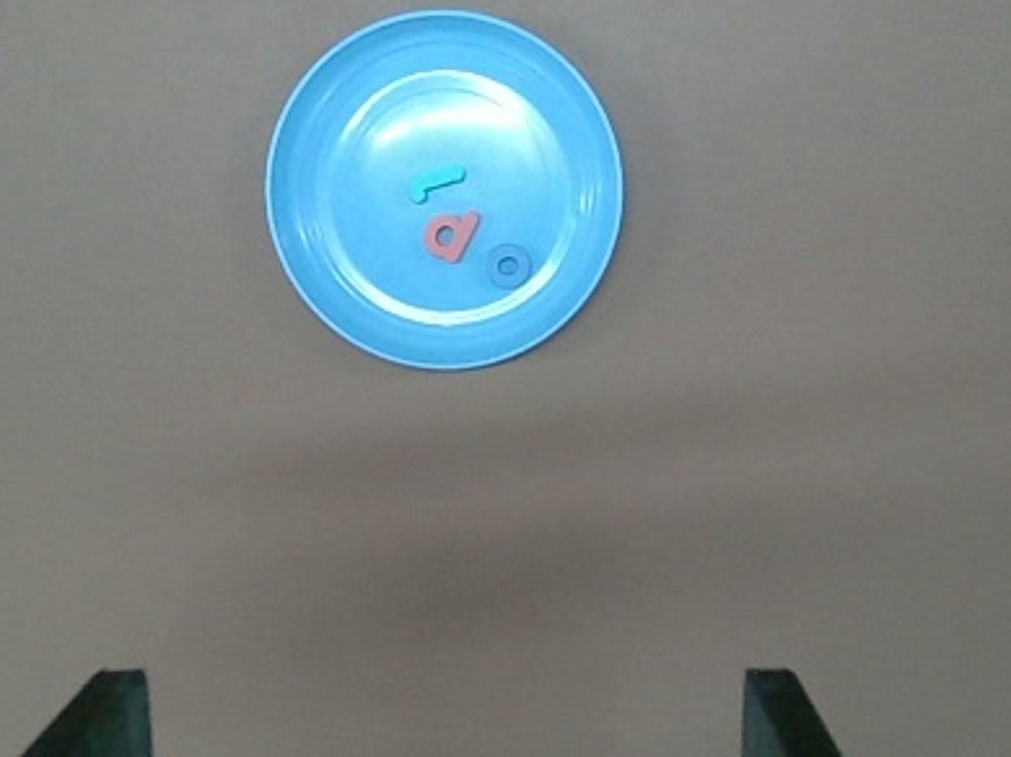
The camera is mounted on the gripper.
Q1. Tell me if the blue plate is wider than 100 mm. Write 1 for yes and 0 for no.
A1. 1

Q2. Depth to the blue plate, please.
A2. 573 mm

